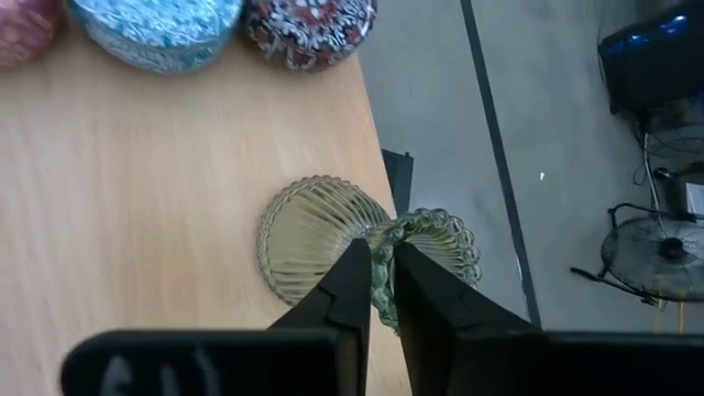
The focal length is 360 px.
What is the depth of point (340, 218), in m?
0.184
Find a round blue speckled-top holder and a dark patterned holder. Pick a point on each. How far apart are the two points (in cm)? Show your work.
Round blue speckled-top holder: at (167, 34), depth ≈ 12.7 cm
Dark patterned holder: at (306, 33), depth ≈ 15.3 cm
Gap across the image ≈ 4.8 cm
Depth gap = 15.3 − 12.7 = 2.6 cm
Total distance = √(gap across the image² + depth gap²) = √(4.8² + 2.6²) = 5.5 cm
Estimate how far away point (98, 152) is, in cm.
14.5
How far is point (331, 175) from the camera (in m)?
0.191
